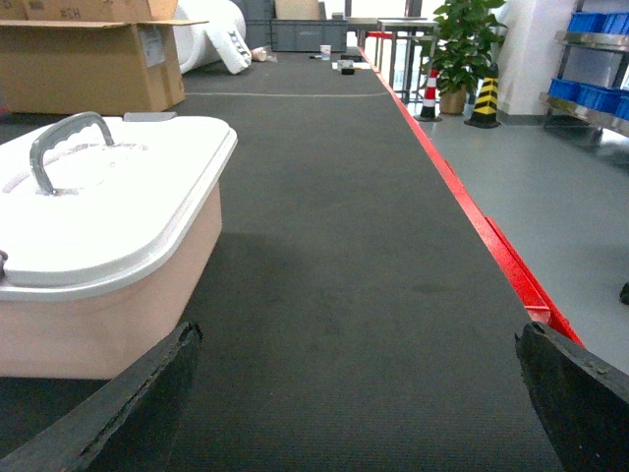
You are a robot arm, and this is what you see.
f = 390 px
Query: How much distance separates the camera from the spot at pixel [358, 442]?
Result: 307 millimeters.
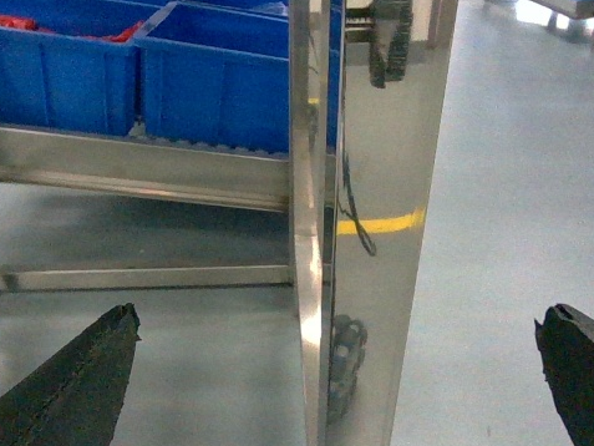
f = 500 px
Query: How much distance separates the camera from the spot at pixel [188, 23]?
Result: 1054 millimeters.
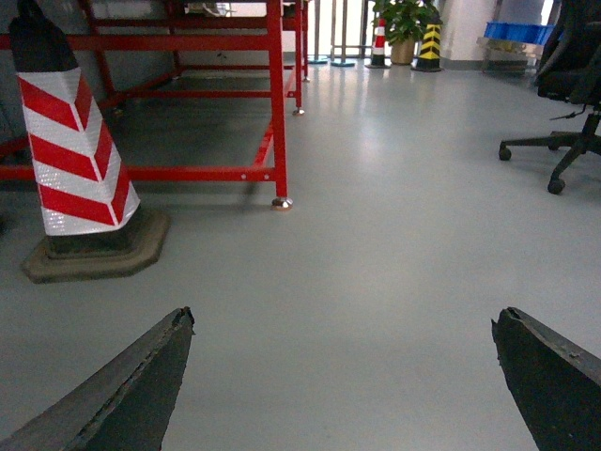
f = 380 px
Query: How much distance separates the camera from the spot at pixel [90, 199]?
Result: 1011 millimeters.
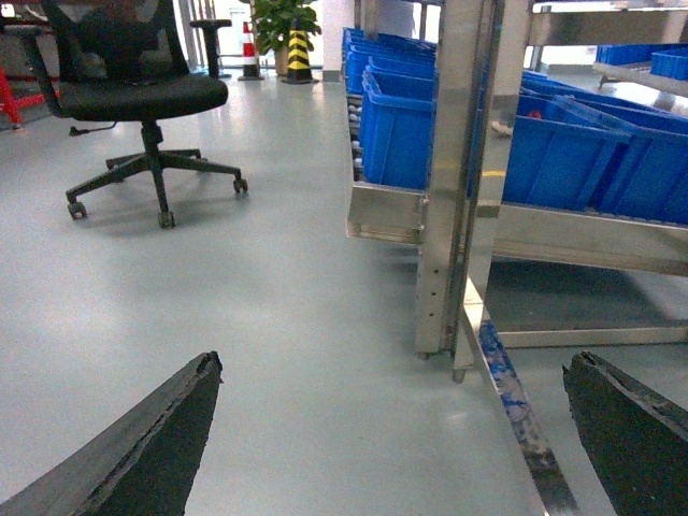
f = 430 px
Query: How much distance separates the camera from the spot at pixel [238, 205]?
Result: 1664 millimeters.
